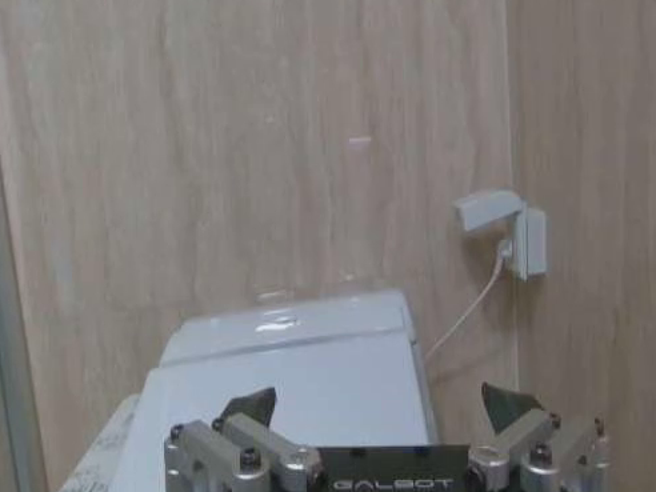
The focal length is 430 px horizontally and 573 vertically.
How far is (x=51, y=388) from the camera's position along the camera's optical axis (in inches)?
38.47

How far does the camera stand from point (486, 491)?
119 millimetres

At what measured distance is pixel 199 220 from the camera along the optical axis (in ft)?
3.134

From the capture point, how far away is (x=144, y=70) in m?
0.951

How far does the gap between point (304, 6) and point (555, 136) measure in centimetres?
54.9

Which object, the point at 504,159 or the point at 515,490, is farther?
the point at 504,159

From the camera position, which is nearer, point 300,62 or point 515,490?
point 515,490

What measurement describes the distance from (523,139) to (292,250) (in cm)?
50.3

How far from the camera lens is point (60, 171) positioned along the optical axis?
96.4 cm

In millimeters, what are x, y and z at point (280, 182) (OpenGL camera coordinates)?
(-99, 102, -940)

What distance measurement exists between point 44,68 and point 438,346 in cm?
94.1

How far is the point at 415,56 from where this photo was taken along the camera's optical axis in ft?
3.067

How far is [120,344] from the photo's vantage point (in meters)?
0.971

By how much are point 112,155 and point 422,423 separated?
0.785 m

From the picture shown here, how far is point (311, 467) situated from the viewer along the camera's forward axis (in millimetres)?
123

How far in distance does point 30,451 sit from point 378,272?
2.614 feet

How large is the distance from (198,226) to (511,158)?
68.1 cm

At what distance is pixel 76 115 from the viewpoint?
960 mm

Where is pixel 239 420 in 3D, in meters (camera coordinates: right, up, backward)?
(-0.030, -0.045, -0.150)

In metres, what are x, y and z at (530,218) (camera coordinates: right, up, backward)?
(0.365, 0.038, -0.752)
